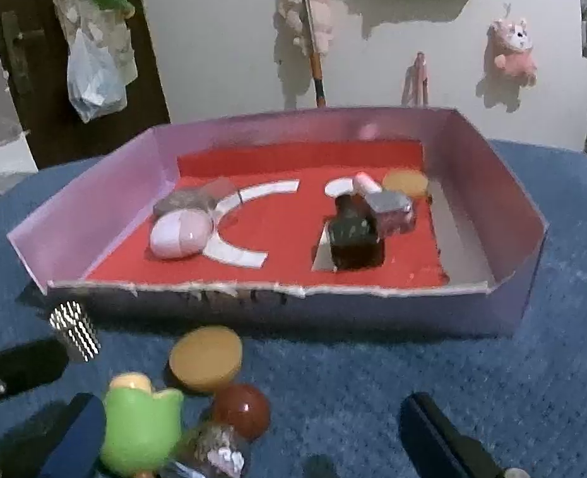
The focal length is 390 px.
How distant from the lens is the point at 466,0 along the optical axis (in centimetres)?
111.5

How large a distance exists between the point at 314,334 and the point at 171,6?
63.06 inches

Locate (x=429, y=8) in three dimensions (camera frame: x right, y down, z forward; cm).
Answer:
(51.1, -84.6, 117.0)

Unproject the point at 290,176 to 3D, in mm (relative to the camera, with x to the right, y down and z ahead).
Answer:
(-3, -62, 380)

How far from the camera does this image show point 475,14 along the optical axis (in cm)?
113.5

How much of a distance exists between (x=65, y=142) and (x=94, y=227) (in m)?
0.918

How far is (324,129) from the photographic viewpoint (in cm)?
36.4

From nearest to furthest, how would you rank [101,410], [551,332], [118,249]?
[101,410], [551,332], [118,249]

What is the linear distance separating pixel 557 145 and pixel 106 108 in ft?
5.513

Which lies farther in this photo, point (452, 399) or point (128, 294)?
point (128, 294)

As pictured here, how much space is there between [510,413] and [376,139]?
27.4 centimetres

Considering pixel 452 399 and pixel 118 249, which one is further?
pixel 118 249

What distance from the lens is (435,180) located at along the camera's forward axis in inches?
13.89

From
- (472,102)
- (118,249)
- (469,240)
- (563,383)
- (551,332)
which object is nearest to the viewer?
(563,383)

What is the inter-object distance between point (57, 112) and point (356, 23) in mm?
1062

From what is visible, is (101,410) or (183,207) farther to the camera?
(183,207)

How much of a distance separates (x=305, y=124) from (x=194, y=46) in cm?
133.2

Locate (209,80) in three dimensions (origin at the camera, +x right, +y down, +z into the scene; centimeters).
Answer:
(-33.4, -67.2, 150.5)

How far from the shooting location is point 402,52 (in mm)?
1289

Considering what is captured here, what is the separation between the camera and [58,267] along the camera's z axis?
253 mm

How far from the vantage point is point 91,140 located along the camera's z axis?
111.9 cm

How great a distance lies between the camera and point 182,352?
0.602 feet

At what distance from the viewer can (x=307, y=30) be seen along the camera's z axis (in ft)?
4.022
